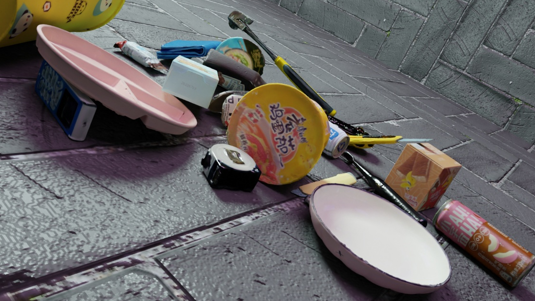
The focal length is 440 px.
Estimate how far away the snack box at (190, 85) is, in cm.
73.2
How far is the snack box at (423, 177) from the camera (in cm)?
78.2
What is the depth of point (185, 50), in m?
0.895
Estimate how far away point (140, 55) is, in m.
0.804
